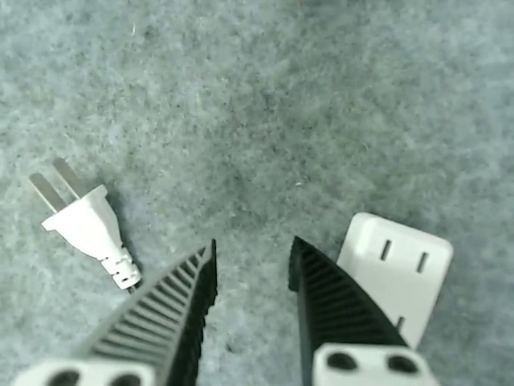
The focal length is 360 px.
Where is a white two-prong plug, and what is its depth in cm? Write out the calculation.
Location: (86, 223)
Endpoints: (72, 245), (106, 201)
Apparent span = sqrt((106 - 72)**2 + (245 - 201)**2) = 56 px
Physical span ~ 1.9 cm
Distance = focal length * physical span / apparent span = 360 * 1.9 / 56 = 12.2 cm
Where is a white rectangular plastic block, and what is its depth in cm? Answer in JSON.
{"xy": [398, 261], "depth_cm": 11.3}
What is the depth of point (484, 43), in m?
0.115
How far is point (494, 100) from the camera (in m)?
0.117
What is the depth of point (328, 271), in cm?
10.5
